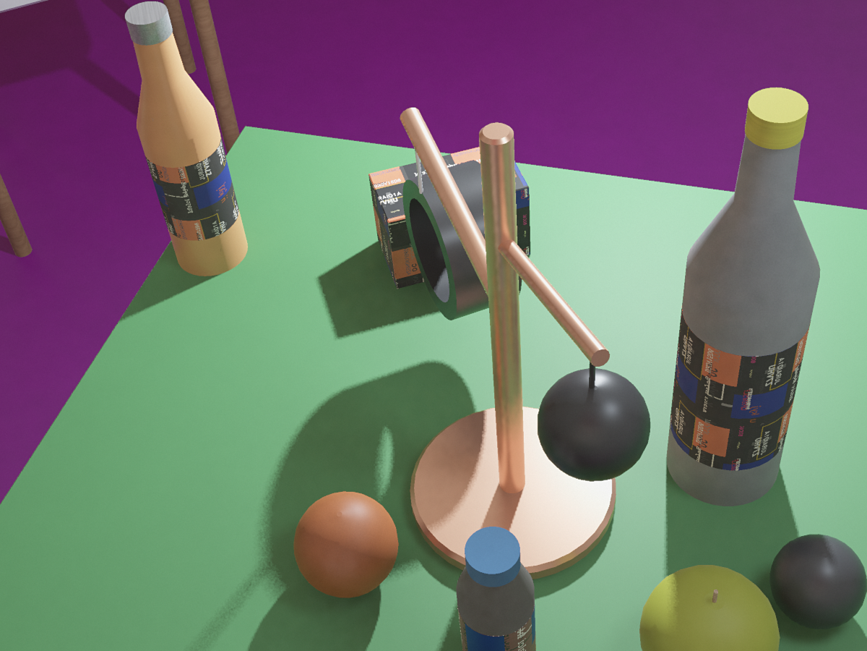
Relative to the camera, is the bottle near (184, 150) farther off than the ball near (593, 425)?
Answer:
Yes.
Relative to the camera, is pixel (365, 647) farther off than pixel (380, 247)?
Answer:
No.
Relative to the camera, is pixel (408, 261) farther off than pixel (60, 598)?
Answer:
Yes.
